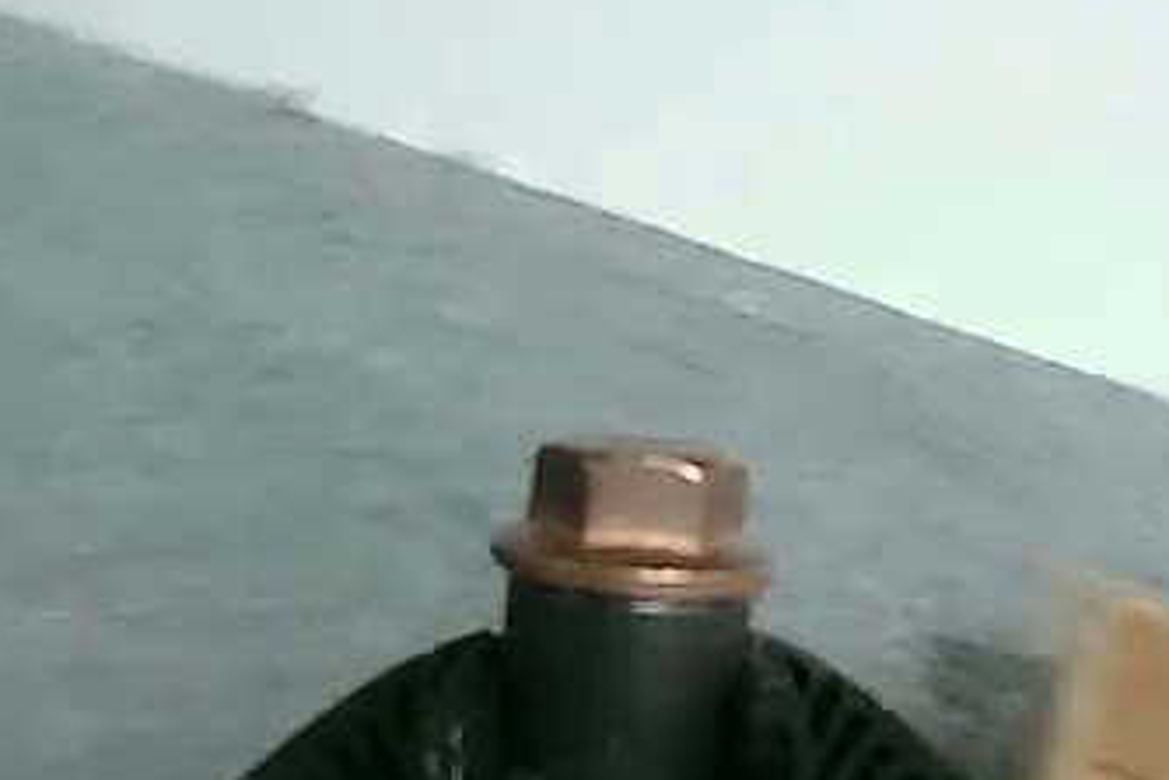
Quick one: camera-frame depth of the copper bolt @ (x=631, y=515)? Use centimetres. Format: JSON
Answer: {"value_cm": 12}
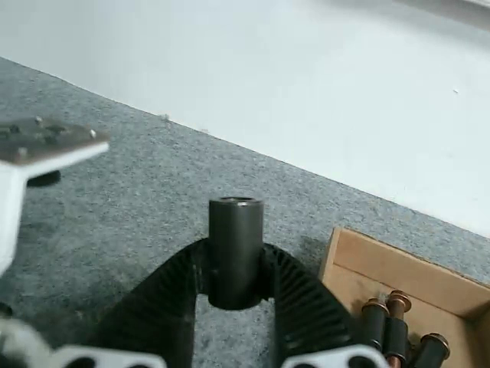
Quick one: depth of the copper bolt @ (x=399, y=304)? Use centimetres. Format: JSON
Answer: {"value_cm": 28}
